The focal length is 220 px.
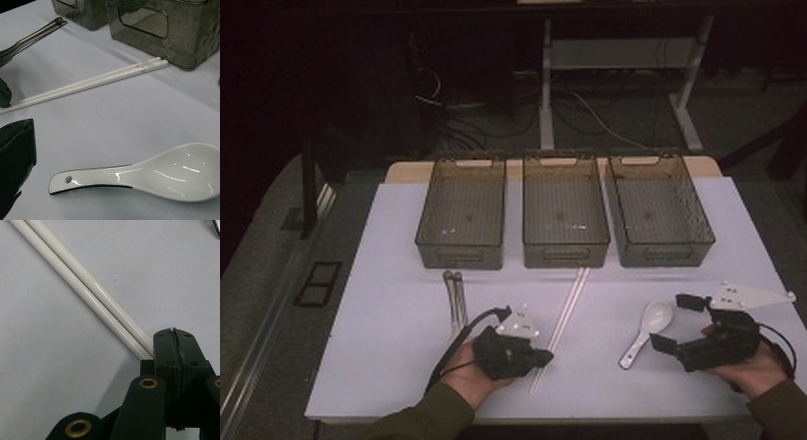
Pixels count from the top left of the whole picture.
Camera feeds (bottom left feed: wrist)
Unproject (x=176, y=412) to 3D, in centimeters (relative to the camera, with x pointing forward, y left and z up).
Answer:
(7.5, -2.3, -2.9)

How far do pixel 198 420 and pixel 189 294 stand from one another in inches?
3.44

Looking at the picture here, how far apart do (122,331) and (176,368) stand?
0.182 ft

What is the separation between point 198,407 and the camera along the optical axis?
0.073 m

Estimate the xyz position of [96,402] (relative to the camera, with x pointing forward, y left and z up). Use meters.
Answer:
(0.109, 0.006, -0.035)

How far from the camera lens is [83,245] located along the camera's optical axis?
15.8cm

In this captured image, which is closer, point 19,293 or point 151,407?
point 151,407

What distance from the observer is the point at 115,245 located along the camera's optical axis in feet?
0.518

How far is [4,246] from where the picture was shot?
0.157 metres

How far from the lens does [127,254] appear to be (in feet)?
0.505

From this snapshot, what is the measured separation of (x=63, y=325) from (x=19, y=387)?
0.122 ft

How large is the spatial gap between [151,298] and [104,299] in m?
0.029

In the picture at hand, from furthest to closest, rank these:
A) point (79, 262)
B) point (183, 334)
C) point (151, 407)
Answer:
point (79, 262), point (183, 334), point (151, 407)

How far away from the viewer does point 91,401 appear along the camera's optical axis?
109 millimetres

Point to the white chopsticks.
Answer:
(84, 288)

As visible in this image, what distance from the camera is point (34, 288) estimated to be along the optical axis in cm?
14.1

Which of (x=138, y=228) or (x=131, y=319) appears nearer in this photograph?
(x=131, y=319)

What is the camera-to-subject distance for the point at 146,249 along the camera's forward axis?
6.14 inches
